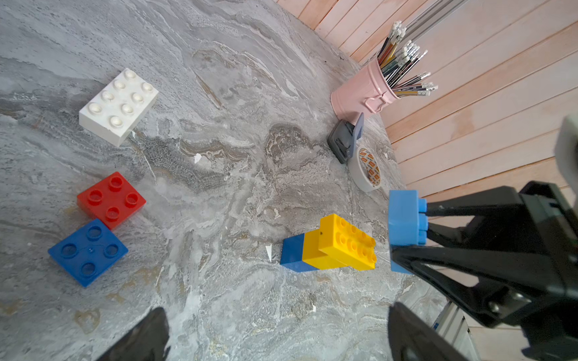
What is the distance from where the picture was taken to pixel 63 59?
0.19 metres

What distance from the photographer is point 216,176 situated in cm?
25.1

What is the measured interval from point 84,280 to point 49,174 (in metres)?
0.08

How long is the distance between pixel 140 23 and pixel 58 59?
0.10 m

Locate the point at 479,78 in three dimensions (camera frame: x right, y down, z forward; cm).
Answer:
(48.1, -24.2, 59.7)

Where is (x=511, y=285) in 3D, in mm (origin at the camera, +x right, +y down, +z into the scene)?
(130, 58, 136)

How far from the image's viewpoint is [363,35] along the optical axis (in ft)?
2.13

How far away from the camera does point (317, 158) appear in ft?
1.31

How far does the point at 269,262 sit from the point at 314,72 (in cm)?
40.0

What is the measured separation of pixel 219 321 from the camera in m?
0.20

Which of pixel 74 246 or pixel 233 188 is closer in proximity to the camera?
pixel 74 246

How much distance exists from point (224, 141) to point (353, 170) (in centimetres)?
27.6

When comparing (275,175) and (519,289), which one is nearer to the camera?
(519,289)

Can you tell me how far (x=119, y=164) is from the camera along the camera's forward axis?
0.19 metres

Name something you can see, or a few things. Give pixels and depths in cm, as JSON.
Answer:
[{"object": "dark blue square brick", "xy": [88, 252], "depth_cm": 14.3}, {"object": "red square brick", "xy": [111, 200], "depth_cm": 16.4}, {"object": "white oblong brick", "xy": [118, 106], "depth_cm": 18.7}, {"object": "yellow block", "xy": [331, 247], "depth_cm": 20.3}]

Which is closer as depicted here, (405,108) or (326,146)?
(326,146)

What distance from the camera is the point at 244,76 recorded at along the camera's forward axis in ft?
1.11

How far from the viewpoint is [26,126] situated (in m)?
0.16
